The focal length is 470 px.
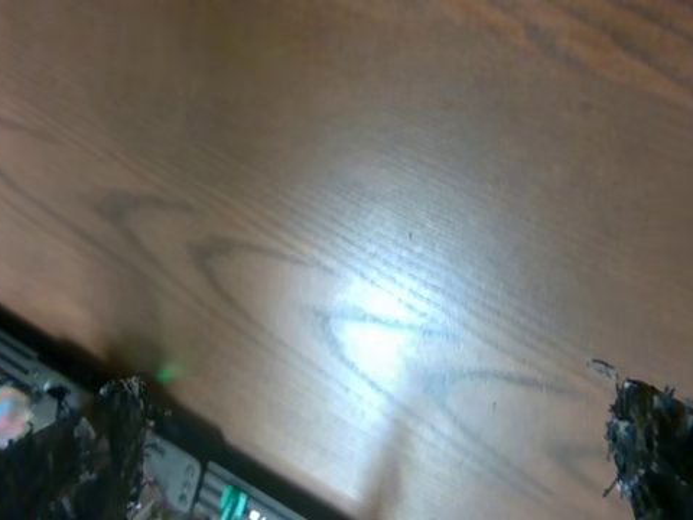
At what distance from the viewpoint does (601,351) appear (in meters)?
0.284

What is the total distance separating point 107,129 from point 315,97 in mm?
184

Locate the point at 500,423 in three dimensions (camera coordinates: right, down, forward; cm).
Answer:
(10.8, 11.5, 32.4)

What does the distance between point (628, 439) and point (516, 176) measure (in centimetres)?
21.1

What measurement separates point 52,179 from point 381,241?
301mm

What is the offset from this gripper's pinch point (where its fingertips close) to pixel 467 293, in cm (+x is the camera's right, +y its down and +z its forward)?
(7.6, -1.2, 21.1)

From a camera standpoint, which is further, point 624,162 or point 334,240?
point 334,240

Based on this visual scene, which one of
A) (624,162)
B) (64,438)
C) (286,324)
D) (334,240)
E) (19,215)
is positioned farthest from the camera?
(19,215)

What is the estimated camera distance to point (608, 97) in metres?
0.246

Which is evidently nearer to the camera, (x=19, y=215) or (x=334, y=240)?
(x=334, y=240)

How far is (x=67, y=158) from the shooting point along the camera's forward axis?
1.322 feet

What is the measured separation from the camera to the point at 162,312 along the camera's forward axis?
16.23 inches

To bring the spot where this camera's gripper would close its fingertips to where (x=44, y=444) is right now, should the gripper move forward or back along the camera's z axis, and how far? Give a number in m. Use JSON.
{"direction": "back", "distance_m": 0.025}

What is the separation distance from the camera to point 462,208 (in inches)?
11.49

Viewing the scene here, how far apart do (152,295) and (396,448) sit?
241 millimetres

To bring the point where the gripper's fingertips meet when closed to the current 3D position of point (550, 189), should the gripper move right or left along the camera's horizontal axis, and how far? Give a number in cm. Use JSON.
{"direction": "right", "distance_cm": 11.6}

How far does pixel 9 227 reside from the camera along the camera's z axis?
45.5 cm

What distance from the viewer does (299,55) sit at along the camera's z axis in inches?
11.96

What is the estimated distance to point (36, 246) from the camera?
0.447 metres

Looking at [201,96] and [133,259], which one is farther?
[133,259]

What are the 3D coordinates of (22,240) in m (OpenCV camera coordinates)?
(-0.306, -0.019, 0.453)

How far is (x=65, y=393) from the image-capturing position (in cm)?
44.7

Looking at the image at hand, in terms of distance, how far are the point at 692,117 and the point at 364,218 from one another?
0.635 ft

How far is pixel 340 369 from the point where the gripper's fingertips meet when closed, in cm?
27.0

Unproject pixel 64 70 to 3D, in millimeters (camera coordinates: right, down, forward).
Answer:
(-224, -151, 378)

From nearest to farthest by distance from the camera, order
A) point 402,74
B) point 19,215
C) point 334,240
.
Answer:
point 402,74
point 334,240
point 19,215

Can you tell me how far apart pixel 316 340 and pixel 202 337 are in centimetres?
10.8
